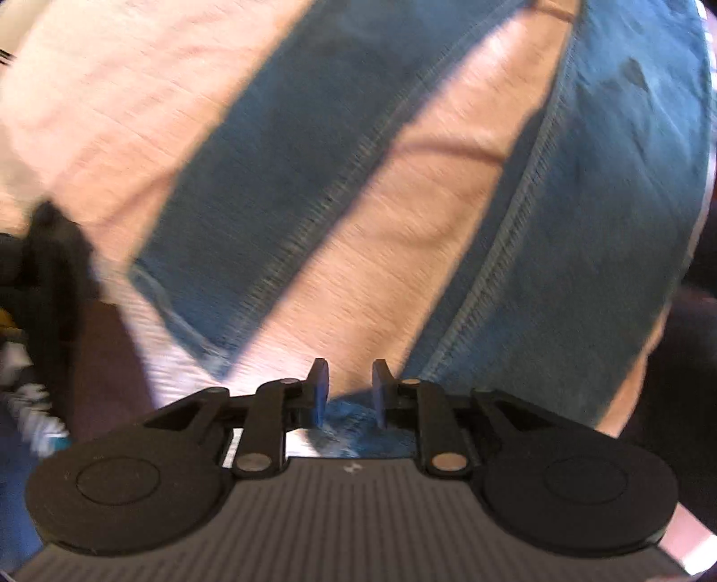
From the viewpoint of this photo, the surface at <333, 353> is 17.9 cm away.
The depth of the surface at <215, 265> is 19.3 cm.
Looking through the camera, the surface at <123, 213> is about 22.0 cm away.
